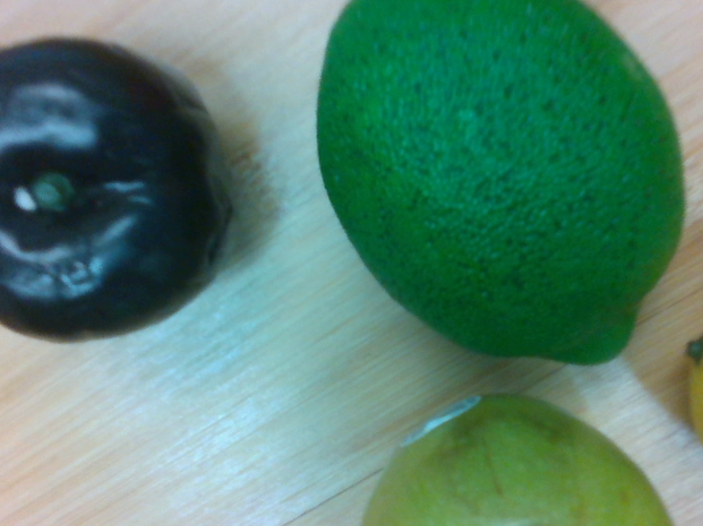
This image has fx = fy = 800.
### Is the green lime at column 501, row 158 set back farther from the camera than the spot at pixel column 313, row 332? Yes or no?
no

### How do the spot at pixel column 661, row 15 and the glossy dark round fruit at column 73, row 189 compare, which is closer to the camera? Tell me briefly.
The glossy dark round fruit at column 73, row 189, it seems.

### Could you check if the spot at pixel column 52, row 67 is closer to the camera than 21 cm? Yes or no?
yes

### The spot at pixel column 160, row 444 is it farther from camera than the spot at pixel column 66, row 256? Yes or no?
yes

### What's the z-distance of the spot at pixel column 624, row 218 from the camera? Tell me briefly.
The camera is 14.4 cm from the spot at pixel column 624, row 218.

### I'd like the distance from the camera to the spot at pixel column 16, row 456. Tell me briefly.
22.2 cm.

